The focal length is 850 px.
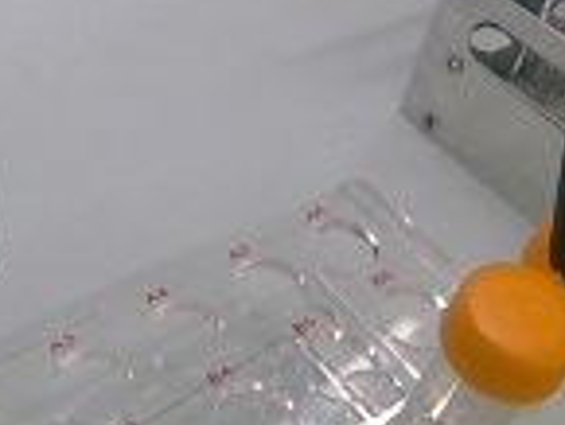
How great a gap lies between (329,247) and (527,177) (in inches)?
5.54

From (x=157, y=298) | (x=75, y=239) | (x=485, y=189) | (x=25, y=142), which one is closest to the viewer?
(x=157, y=298)

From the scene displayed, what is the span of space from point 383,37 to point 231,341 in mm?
248

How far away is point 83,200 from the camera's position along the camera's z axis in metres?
0.299

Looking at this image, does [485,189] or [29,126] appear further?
[485,189]

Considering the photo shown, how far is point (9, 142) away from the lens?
0.311 metres

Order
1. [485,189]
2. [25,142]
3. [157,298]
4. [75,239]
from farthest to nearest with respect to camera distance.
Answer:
[485,189] → [25,142] → [75,239] → [157,298]

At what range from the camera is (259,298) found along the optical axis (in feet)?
0.655

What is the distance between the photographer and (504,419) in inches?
5.88

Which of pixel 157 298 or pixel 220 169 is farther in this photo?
pixel 220 169

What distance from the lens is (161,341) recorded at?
186 millimetres

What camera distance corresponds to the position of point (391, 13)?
1.365 feet

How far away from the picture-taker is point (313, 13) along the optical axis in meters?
0.405

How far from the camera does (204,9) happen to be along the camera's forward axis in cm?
39.2

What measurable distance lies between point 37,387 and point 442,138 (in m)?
0.224

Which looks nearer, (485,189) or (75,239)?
(75,239)

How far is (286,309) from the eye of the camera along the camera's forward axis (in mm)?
199

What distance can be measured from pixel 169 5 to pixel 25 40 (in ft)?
0.238

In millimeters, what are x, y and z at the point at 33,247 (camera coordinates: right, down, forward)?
(-85, 12, 281)

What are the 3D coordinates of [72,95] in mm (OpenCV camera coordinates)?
(-86, -47, 335)

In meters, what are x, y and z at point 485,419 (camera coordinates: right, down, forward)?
(0.033, 0.034, 0.149)

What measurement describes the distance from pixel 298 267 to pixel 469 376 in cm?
7.1

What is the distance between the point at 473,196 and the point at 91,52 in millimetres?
168
